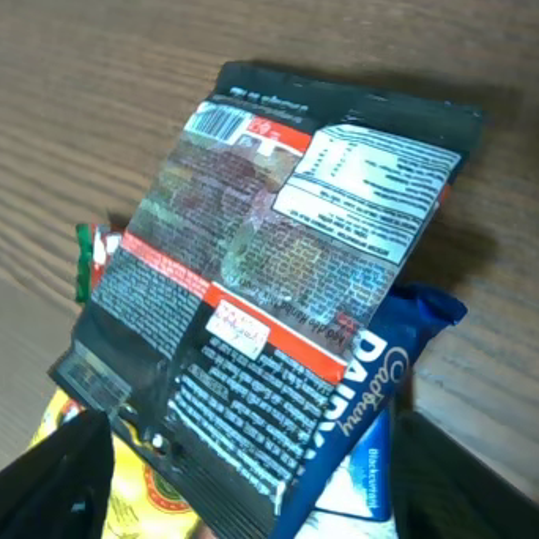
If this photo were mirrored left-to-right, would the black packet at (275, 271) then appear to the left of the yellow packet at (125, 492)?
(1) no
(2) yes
2

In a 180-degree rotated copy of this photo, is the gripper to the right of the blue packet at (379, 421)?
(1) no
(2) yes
2

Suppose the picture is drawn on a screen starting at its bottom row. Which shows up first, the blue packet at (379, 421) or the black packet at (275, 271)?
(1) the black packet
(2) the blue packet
2

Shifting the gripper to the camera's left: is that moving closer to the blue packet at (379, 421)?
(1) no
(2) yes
1

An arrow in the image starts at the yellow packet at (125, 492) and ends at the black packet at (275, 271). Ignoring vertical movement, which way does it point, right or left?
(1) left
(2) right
2

